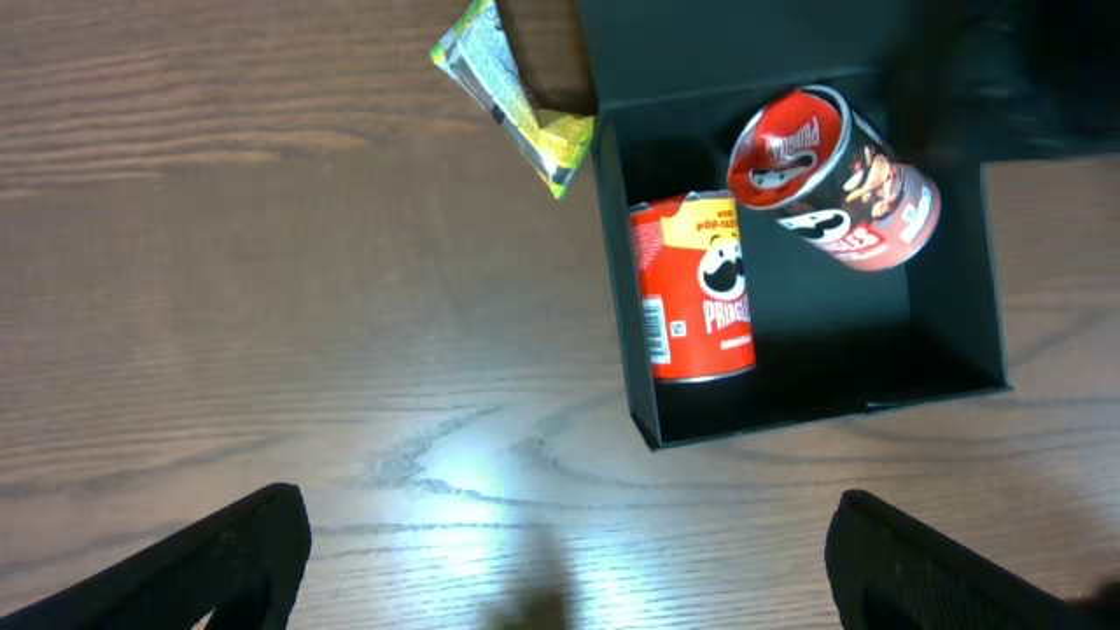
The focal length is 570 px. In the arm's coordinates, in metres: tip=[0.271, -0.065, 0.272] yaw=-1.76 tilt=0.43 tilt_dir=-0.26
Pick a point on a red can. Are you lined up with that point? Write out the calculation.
Red can: at (686, 226)
Where the gripper would land: (548, 354)
Gap right in the picture ≈ 0.073 m
Gap up in the picture ≈ 0.076 m
Picture right, in the arm's axes = (cos(yaw), sin(yaw)) = (cos(-1.76), sin(-1.76)) = (-0.188, -0.982)
Picture up, in the arm's axes = (-sin(yaw), cos(yaw)) = (0.982, -0.188)
Move = gap right · picture right + gap up · picture up = 0.073 · (-0.188, -0.982) + 0.076 · (0.982, -0.188) = (0.061, -0.086) m
Goal = tip + move = (0.271, -0.065) + (0.061, -0.086) = (0.332, -0.151) m
Distance to move = √(0.061² + (-0.086)²) = 0.105 m
Lined up (within 0.02 m)? 0.105 ≥ 0.02, so no
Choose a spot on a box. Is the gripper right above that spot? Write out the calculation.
Box: at (877, 342)
Where the gripper would land: (548, 354)
Gap right in the picture ≈ 0.221 m
Gap up in the picture ≈ 0.010 m
Picture right, in the arm's axes = (cos(yaw), sin(yaw)) = (cos(-1.76), sin(-1.76)) = (-0.188, -0.982)
Picture up, in the arm's axes = (-sin(yaw), cos(yaw)) = (0.982, -0.188)
Move = gap right · picture right + gap up · picture up = 0.221 · (-0.188, -0.982) + 0.010 · (0.982, -0.188) = (-0.032, -0.219) m
Goal = tip + move = (0.271, -0.065) + (-0.032, -0.219) = (0.239, -0.284) m
Distance to move = √((-0.032)² + (-0.219)²) = 0.221 m
Lined up (within 0.02 m)? 0.221 ≥ 0.02, so no
